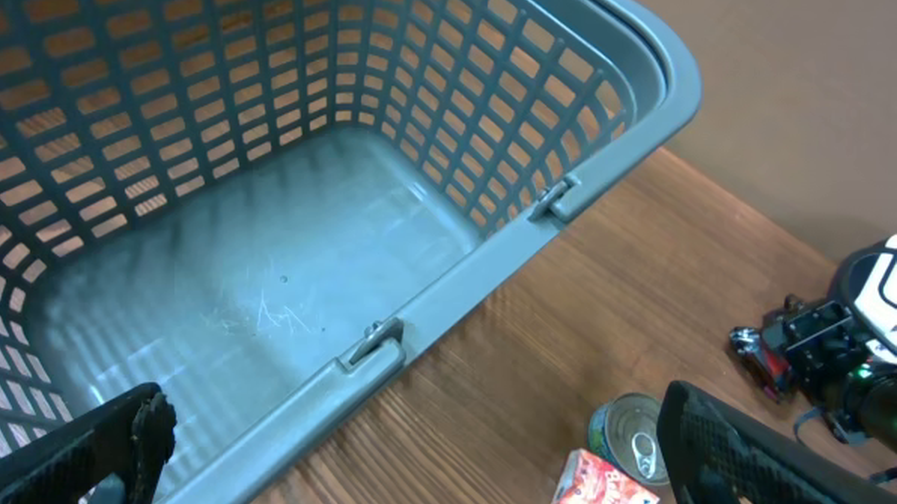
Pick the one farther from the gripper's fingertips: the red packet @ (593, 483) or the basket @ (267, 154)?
The basket
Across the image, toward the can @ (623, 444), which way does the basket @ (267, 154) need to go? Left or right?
Right
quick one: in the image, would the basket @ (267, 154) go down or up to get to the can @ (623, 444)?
Down
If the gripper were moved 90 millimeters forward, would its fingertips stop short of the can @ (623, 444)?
Yes
